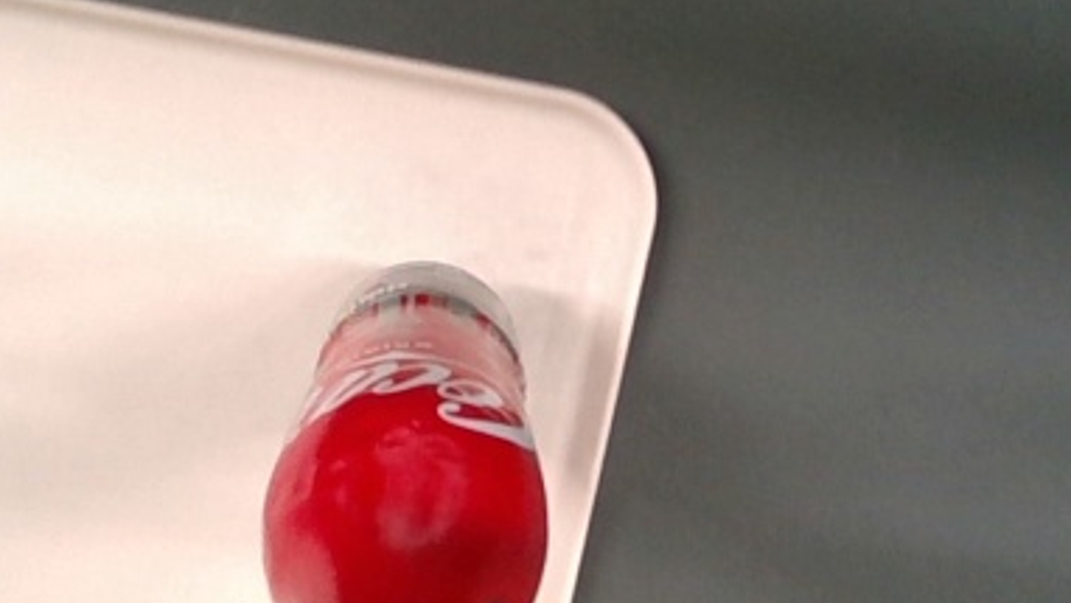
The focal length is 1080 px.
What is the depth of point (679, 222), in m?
0.33
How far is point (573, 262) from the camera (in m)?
0.33
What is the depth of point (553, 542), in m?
0.35
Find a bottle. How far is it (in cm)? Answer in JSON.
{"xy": [405, 506], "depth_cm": 16.7}
